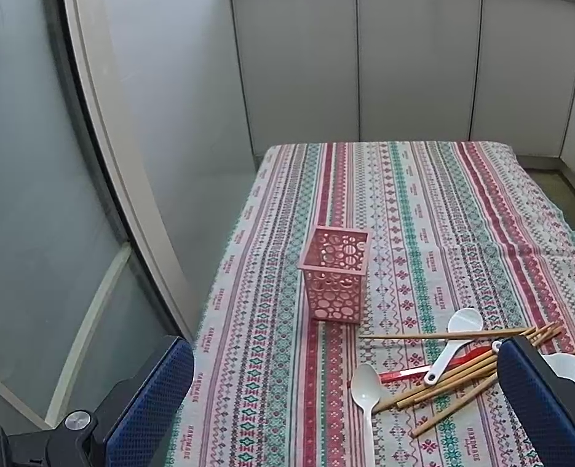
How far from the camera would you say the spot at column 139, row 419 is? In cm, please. Looking through the camera, the spot at column 139, row 419 is about 8.4 cm away.
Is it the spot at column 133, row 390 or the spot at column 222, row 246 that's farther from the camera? Of the spot at column 133, row 390 and the spot at column 222, row 246, the one farther from the camera is the spot at column 222, row 246.
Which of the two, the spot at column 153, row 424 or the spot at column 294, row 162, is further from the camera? Between the spot at column 153, row 424 and the spot at column 294, row 162, the more distant from the lens is the spot at column 294, row 162.
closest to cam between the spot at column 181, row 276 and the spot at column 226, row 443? The spot at column 181, row 276 and the spot at column 226, row 443 differ in depth, and the closer of them is the spot at column 226, row 443.
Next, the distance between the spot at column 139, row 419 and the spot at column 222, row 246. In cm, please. The distance of the spot at column 139, row 419 from the spot at column 222, row 246 is about 105.2 cm.
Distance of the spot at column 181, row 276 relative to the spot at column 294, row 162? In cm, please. Measured point to point, the spot at column 294, row 162 and the spot at column 181, row 276 are 38.5 cm apart.
